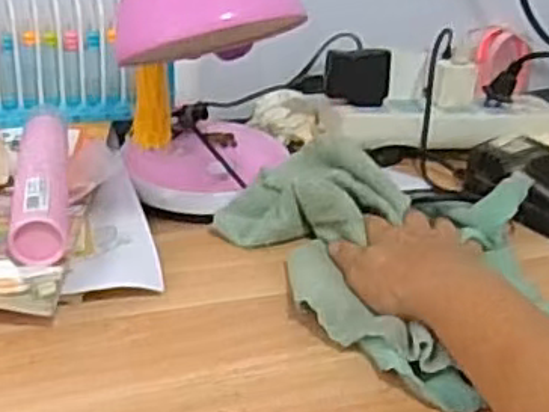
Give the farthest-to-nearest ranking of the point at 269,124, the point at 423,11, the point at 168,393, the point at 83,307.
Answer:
the point at 423,11 > the point at 269,124 > the point at 83,307 > the point at 168,393

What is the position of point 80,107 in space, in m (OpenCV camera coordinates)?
(-0.161, -0.081, 0.710)

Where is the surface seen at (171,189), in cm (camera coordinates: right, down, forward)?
(-7.8, -1.2, 64.3)

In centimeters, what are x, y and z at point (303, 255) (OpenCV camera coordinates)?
(2.0, 3.4, 57.5)

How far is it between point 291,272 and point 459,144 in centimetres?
25.7

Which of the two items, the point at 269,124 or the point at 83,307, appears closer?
the point at 83,307

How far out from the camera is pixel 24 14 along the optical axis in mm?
676

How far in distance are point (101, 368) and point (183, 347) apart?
0.049 meters

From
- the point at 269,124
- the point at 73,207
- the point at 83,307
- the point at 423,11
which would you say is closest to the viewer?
the point at 83,307

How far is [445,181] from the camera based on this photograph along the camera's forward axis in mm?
722

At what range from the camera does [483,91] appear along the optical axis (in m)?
0.786

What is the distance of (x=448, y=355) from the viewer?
46.3 cm

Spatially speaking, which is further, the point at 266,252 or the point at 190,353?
the point at 266,252

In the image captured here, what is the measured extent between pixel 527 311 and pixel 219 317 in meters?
0.187

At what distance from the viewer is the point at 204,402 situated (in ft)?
1.498

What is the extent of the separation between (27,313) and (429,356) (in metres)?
0.237

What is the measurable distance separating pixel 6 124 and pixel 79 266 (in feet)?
0.621

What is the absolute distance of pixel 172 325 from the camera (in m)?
0.512

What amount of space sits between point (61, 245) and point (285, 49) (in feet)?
1.184

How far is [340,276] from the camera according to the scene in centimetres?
54.6

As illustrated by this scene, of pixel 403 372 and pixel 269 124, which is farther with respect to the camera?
pixel 269 124

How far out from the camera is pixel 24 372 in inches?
18.42

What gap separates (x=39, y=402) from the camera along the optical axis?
1.469ft
